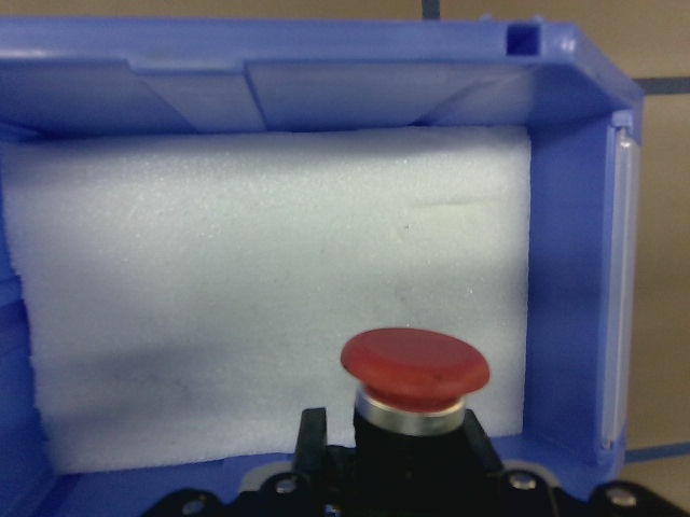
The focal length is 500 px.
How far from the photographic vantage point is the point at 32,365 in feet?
0.811

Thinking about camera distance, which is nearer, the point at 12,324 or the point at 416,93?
the point at 416,93

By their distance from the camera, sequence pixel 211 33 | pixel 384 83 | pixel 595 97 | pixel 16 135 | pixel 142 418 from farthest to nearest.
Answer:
pixel 142 418
pixel 16 135
pixel 595 97
pixel 384 83
pixel 211 33

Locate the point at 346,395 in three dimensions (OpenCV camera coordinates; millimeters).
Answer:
(-1, 72, 267)

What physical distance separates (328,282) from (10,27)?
0.549 ft

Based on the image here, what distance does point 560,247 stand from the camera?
254 mm

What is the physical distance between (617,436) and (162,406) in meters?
0.228

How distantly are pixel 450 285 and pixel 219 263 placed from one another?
12.1cm

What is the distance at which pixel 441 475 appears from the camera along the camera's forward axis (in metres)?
0.133

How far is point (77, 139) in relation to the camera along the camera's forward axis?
242 mm

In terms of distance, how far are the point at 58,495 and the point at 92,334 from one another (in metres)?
0.078

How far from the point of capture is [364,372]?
5.60 inches

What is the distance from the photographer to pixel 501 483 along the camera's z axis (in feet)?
0.368

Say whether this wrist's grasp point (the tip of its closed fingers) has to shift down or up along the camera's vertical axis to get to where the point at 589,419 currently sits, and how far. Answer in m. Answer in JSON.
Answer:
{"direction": "down", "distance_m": 0.022}

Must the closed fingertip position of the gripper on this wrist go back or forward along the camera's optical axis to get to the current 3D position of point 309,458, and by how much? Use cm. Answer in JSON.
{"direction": "back", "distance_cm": 3.3}

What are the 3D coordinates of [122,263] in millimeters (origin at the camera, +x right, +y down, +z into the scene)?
(-113, 1, 250)

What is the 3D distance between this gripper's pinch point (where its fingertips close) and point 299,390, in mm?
112

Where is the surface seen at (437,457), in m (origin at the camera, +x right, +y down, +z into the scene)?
(0.024, 0.053, 0.135)

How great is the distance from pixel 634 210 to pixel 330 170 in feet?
0.478

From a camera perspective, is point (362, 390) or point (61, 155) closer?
point (362, 390)

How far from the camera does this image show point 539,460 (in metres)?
0.258

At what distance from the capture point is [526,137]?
263 millimetres

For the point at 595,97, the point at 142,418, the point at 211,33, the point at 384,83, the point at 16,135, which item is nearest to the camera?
the point at 211,33

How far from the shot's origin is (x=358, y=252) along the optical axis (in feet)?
0.849

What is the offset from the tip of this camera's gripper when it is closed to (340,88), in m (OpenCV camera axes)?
(-0.015, -0.117, 0.014)

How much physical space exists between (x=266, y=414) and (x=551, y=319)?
158 mm

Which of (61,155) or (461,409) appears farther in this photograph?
(61,155)
